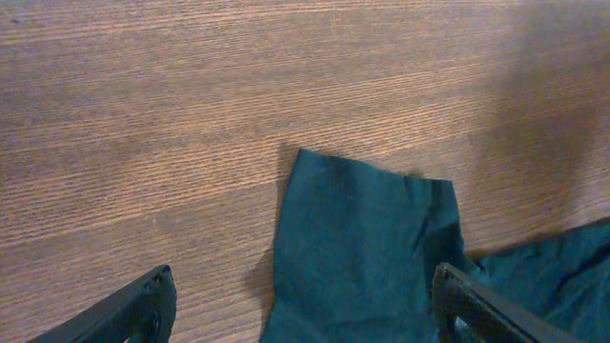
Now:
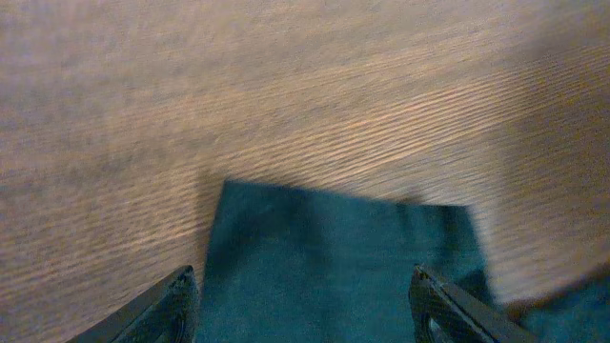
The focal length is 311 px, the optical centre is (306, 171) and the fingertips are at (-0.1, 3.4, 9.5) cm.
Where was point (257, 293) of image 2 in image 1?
[313, 222]
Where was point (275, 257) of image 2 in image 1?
[326, 201]
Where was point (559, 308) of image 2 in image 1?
[505, 256]
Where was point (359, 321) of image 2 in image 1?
[375, 246]
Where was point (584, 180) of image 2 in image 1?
[532, 176]
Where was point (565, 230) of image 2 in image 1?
[515, 208]
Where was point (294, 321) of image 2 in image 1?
[334, 241]
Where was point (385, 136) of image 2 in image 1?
[400, 131]
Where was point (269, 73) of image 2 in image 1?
[325, 82]
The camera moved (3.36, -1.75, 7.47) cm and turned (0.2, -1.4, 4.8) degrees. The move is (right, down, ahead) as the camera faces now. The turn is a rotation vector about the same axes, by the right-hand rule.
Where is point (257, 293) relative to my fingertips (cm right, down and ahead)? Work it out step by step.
Match in image 1: (313, 222)
Lens distortion: small
Without the rotation = (313, 222) rotated by (-0.2, 1.4, -4.8) degrees = (325, 222)
Shift in y = 222 - 293 = -71 px
Pixels from centre = 222 - 171 = 51 px
Depth = (focal length * move down - pixels from centre * move ahead) / shift = (311 * (-1.75) - 51 * 7.47) / (-71) = (-544.25 - 380.97) / (-71) = -925.22 / (-71) = 13.0 cm
Right of the camera = (x - centre x) * depth / focal length = (257 - 306) * 13.0 / 311 = -2.0 cm
Down from the camera = (y - centre y) * depth / focal length = (293 - 171) * 13.0 / 311 = 5.1 cm
From the fingertips = (right, down, depth) - fingertips = (-2.0, 5.1, 13.0) - (-0.1, 3.4, 9.5) = (-1.9, 1.7, 3.5) cm
Would the fingertips close on that exact spot? no
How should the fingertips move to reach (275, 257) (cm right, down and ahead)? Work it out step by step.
Match in image 1: (326, 201)
Lens distortion: small
Without the rotation = (326, 201) rotated by (-0.2, 1.4, -4.8) degrees = (336, 200)
Shift in x = 336 - 275 = 61 px
Pixels from centre = 336 - 306 = 30 px
Depth = (focal length * move right - pixels from centre * move ahead) / shift = (311 * 3.36 - 30 * 7.47) / 61 = (1044.96 - 224.1) / 61 = 820.86 / 61 = 13.5 cm
Right of the camera = (x - centre x) * depth / focal length = (275 - 306) * 13.5 / 311 = -1.3 cm
Down from the camera = (y - centre y) * depth / focal length = (257 - 171) * 13.5 / 311 = 3.7 cm
From the fingertips = (right, down, depth) - fingertips = (-1.3, 3.7, 13.5) - (-0.1, 3.4, 9.5) = (-1.2, 0.3, 4.0) cm
Would the fingertips close on that exact spot? no
